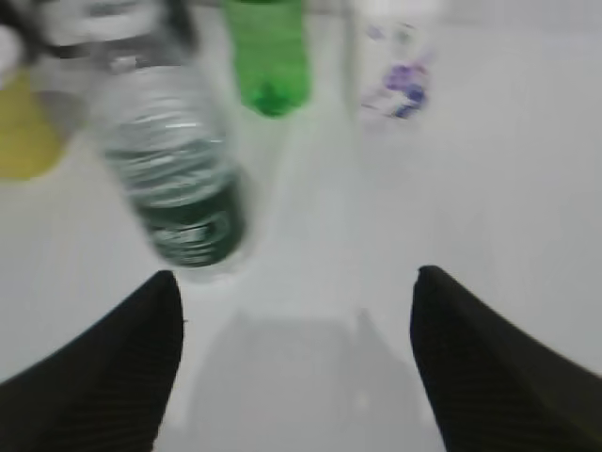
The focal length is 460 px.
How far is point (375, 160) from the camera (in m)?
0.304
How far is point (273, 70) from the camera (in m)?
0.318
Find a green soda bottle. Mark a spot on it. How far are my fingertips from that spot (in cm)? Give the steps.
Where the fingertips would meet: pixel (298, 305), depth ≈ 12.1 cm
Green soda bottle: pixel (266, 27), depth ≈ 29.3 cm
Forward = object depth - fingertip depth = 29.3 - 12.1 = 17.2 cm
Right of the fingertips ≈ -2.2 cm
Down from the fingertips ≈ -14.0 cm
Distance = √(forward² + right² + down²) = √(17.2² + (-2.2)² + (-14.0)²) = 22.3 cm
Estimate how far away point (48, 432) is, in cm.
6.0
